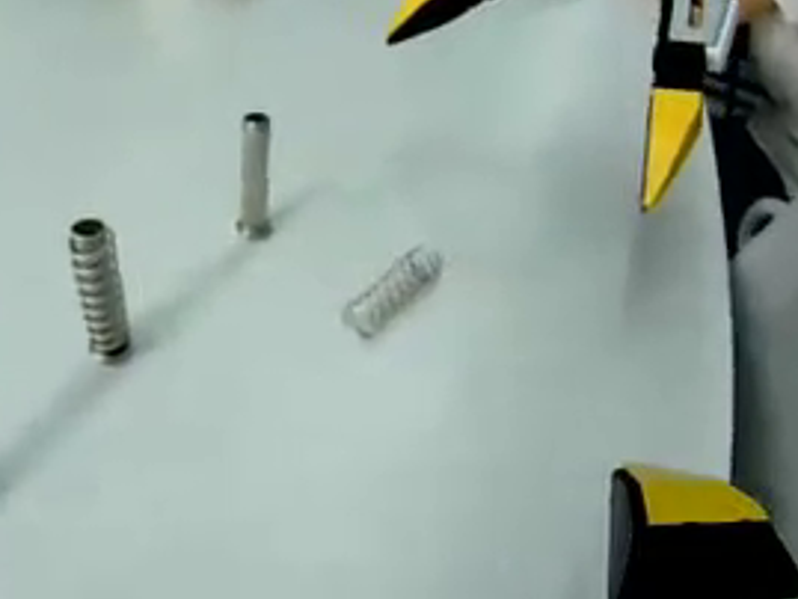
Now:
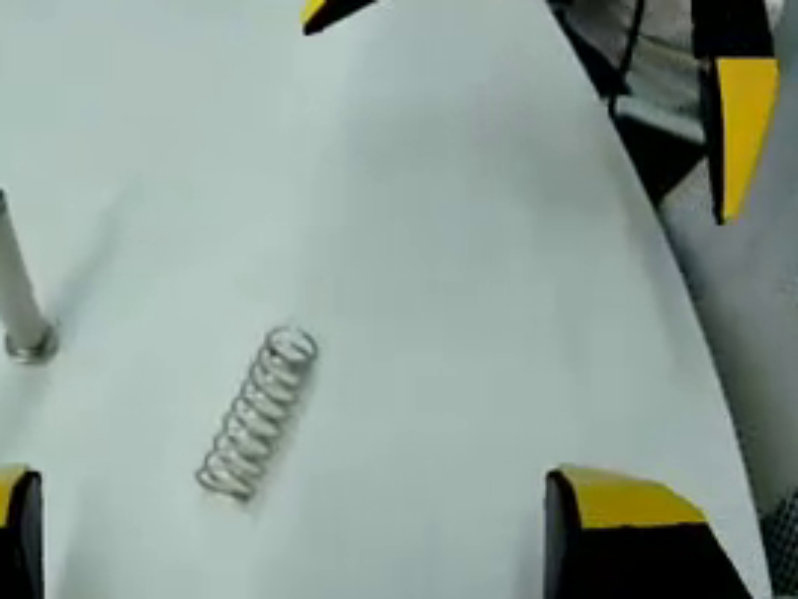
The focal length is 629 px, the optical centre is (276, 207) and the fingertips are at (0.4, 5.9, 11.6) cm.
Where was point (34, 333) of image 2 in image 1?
[259, 220]
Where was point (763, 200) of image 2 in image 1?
out of view
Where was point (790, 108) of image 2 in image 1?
out of view
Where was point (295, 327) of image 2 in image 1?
[430, 250]
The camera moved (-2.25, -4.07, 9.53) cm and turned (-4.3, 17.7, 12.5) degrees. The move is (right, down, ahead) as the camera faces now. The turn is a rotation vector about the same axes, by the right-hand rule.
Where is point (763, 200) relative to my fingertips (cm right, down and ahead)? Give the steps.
Same point in image 1: out of view, so can't triangulate
Depth ~ 19.7 cm
Right of the camera ~ 19.6 cm
Down from the camera ~ -0.3 cm
Offset = (right, down, depth) - fingertips = (19.6, -0.3, 19.7) - (0.4, 5.9, 11.6) = (19.2, -6.2, 8.1) cm
If I closed now, would that point be between the fingertips? no
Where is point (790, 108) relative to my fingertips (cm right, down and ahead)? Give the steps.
Same point in image 1: out of view, so can't triangulate
Depth ~ 19.4 cm
Right of the camera ~ 21.3 cm
Down from the camera ~ -4.1 cm
Offset = (right, down, depth) - fingertips = (21.3, -4.1, 19.4) - (0.4, 5.9, 11.6) = (20.9, -10.0, 7.8) cm
If I closed now, would that point be between the fingertips? no
